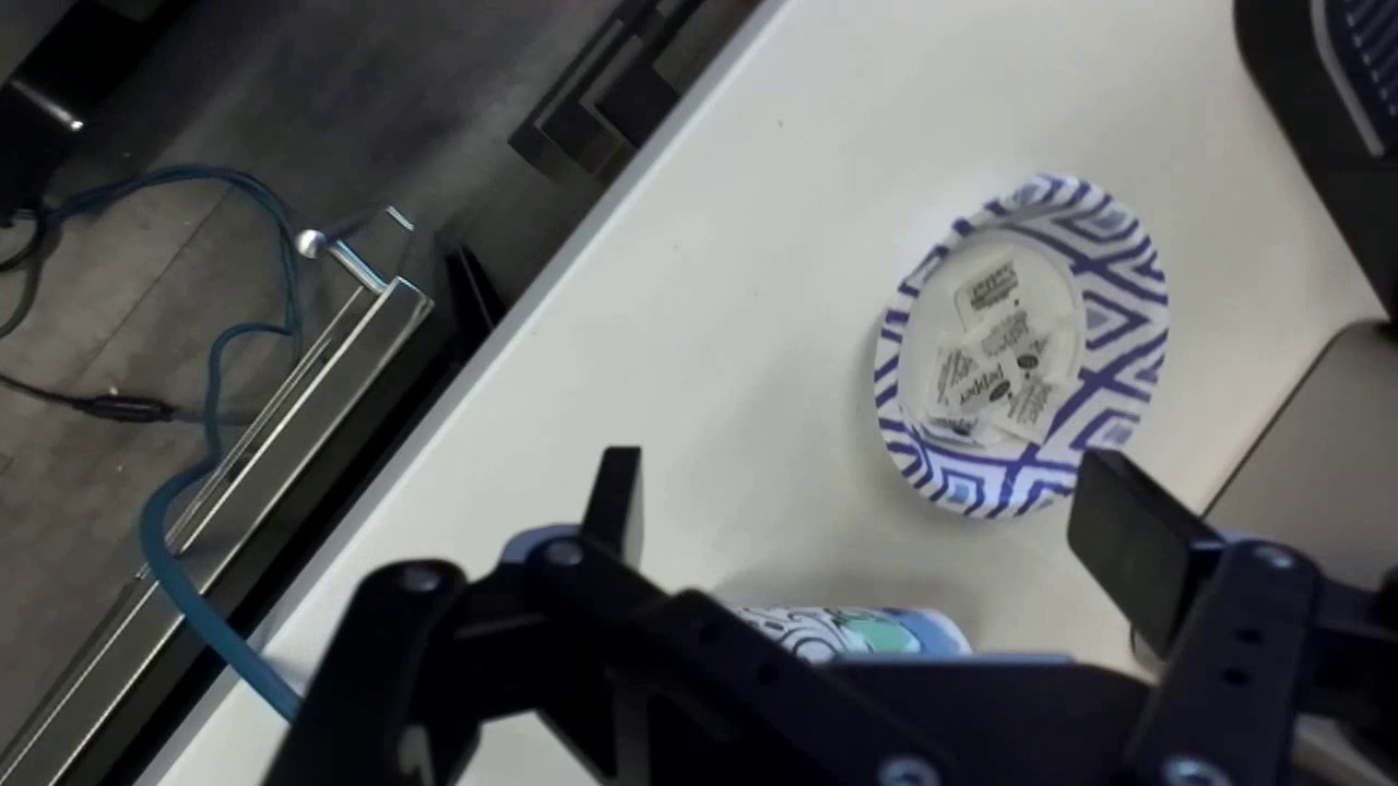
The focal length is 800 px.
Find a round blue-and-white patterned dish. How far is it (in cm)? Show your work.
Position in the image: (1124, 318)
Edge pixels: (908, 482), (1138, 221)
Size in the image = √((1138 - 908)² + (482 - 221)²) = 348 px
Real size ≈ 14.8 cm
Depth = focal length × real size / size in the image = 800 × 14.8 / 348 = 34.0 cm
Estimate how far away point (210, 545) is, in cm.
33.9
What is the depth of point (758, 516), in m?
0.353
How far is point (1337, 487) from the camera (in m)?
0.400
